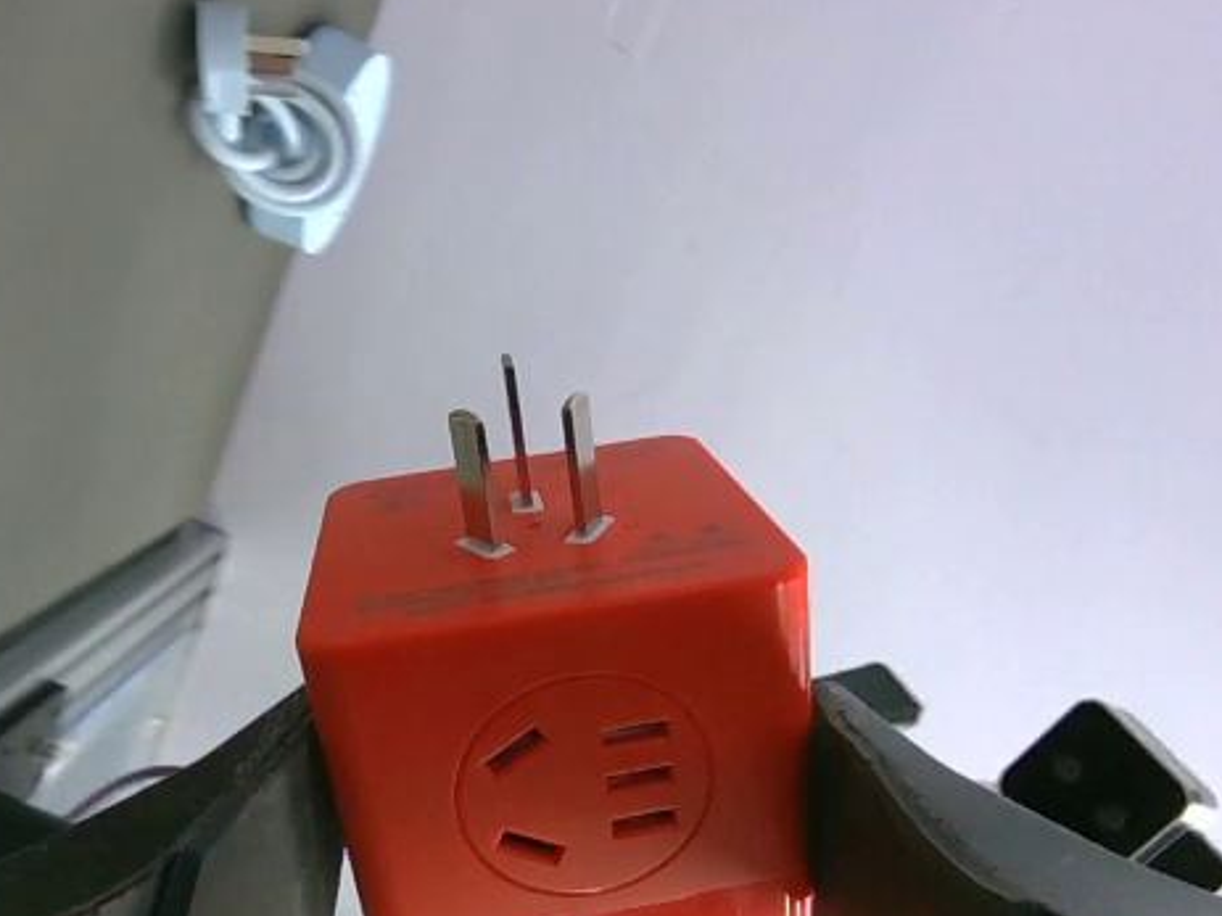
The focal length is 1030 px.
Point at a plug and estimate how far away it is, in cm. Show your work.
Pixel: (558, 671)
Edges: (318, 723), (805, 630)
Span in the image = √((805 - 318)² + (723 - 630)²) = 496 px
Actual span ≈ 5.6 cm
Depth = focal length · actual span / span in the image = 1030 · 5.6 / 496 = 11.6 cm
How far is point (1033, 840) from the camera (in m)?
0.086
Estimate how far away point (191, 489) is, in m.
0.607
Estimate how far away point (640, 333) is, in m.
0.641
